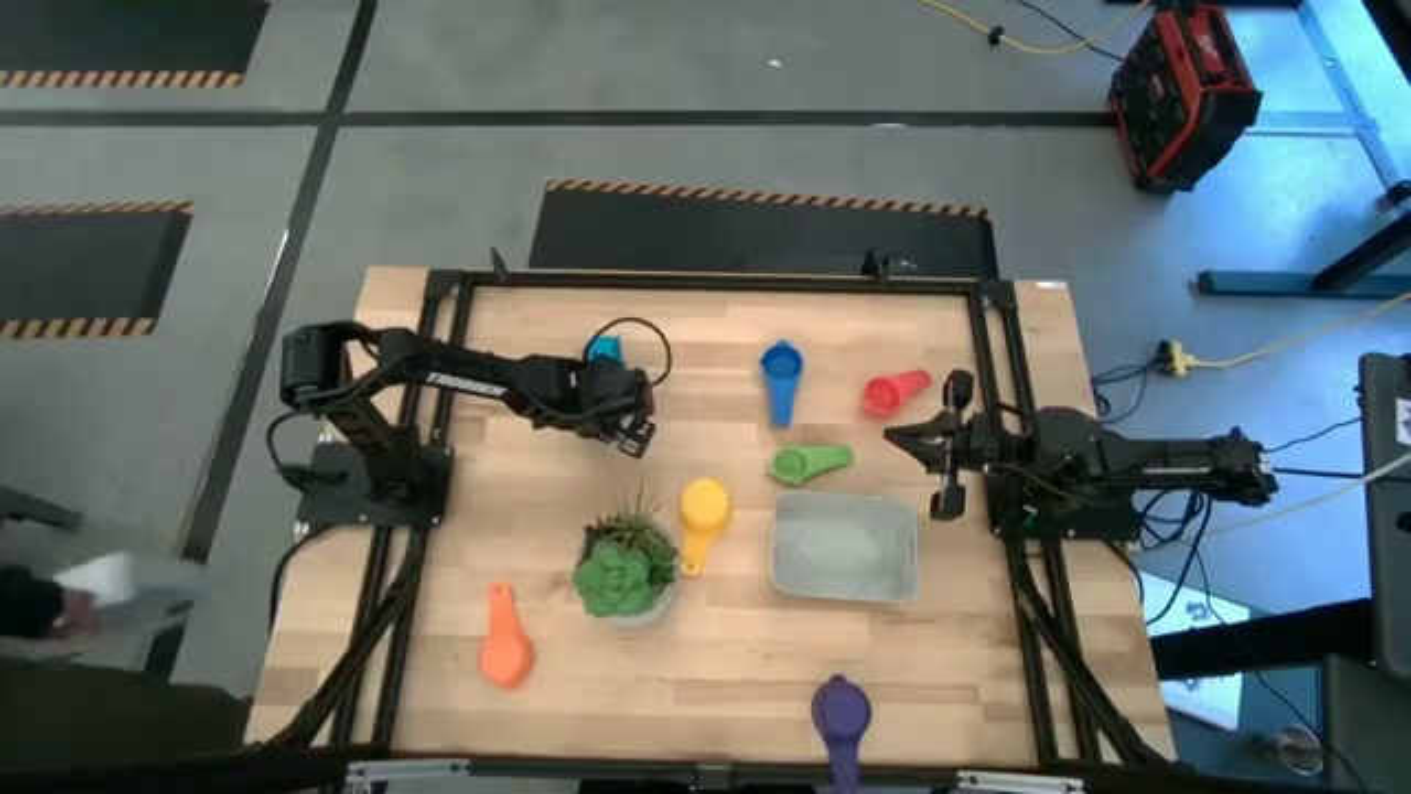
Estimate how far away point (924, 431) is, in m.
0.885
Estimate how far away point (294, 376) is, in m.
0.674
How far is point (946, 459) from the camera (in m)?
0.872
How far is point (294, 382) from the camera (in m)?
0.672
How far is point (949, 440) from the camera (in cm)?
88.5
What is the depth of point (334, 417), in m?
0.767
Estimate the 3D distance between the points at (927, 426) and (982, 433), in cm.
8.2
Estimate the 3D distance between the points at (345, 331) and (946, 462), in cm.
70.3
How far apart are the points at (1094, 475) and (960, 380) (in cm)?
19.3
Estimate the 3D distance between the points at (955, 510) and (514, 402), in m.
0.533
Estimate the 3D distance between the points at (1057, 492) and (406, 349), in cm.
79.8
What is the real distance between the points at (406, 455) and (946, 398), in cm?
71.1
